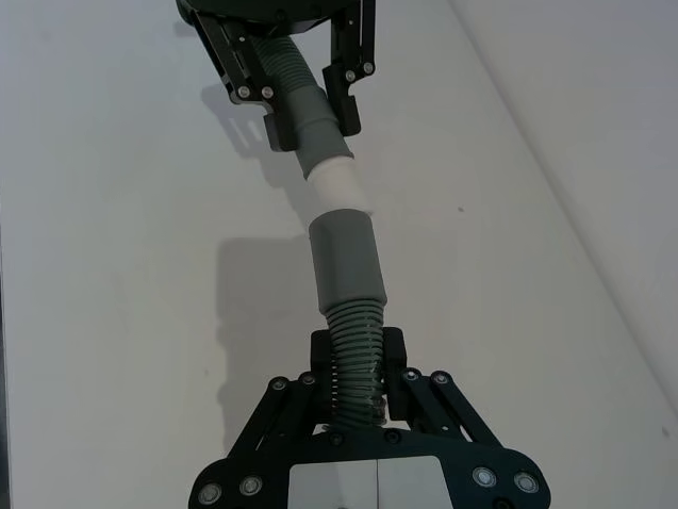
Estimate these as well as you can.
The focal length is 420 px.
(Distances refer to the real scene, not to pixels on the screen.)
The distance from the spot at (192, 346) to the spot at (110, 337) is 4.0cm.
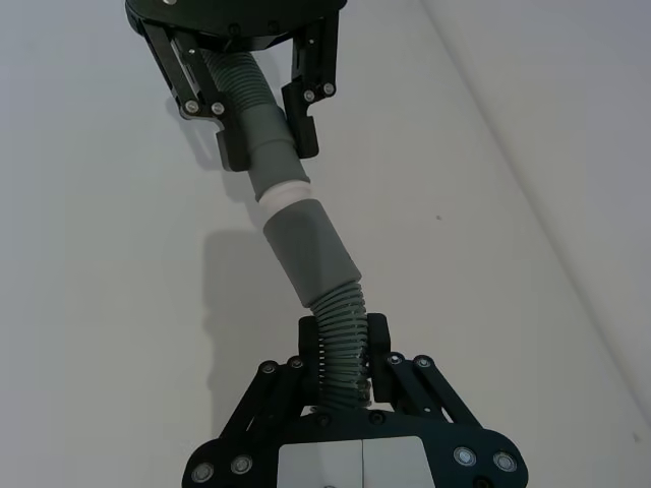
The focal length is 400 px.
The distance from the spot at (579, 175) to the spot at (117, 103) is 44.9cm.
